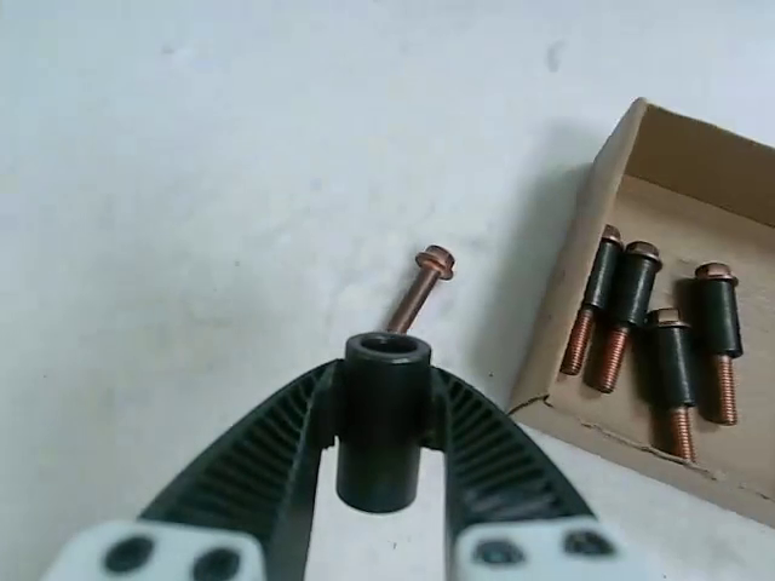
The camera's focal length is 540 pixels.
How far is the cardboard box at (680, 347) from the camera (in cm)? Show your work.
Real size ≈ 15.6 cm
Edges: (638, 470), (752, 142)
Size in the image = √((752 − 638)² + (470 − 142)²) = 347 px
Distance from the camera = focal length × real size / size in the image = 540 × 15.6 / 347 = 24.3 cm
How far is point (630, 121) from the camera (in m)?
0.254
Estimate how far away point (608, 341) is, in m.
0.253
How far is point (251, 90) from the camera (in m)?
0.297
